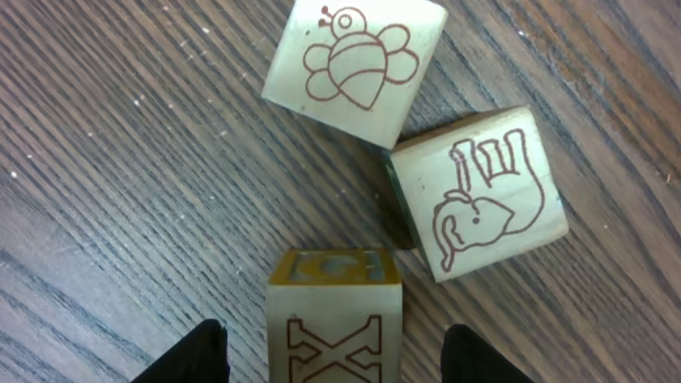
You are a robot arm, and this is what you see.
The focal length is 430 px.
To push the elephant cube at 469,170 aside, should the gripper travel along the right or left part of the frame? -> right
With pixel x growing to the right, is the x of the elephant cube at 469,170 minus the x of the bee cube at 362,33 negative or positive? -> positive
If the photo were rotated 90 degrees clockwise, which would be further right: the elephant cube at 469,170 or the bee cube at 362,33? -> the bee cube
